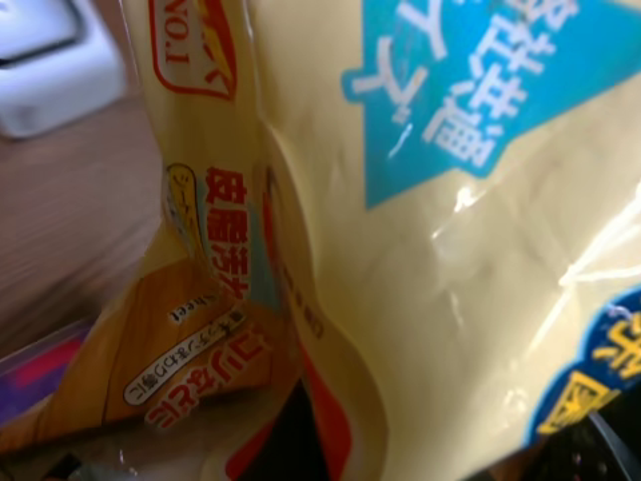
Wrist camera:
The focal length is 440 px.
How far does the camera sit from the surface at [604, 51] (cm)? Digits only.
5.8
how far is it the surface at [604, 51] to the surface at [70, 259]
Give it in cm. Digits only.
36.7
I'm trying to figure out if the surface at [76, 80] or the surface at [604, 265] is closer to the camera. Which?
surface at [604, 265]
